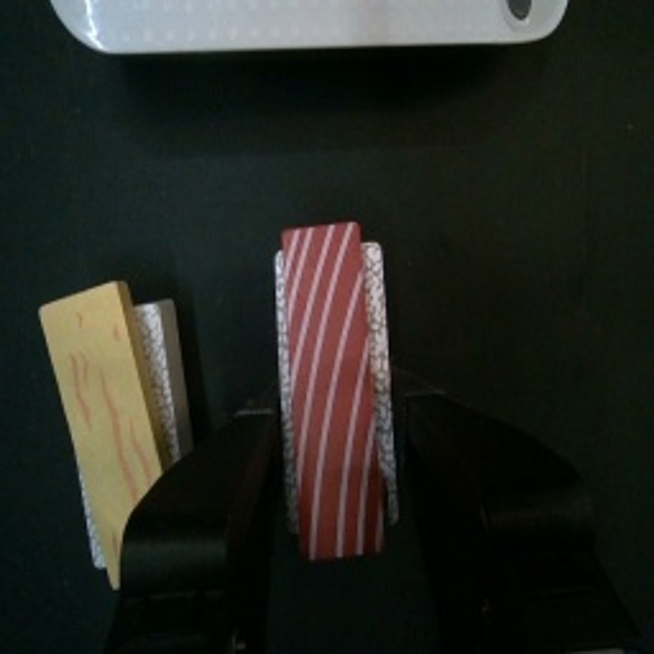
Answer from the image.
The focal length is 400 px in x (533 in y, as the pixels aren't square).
- measured distance the white tray @ [307, 21] to the surface at [553, 292]: 12.5 cm.
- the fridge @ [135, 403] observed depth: Can't see any fridge.
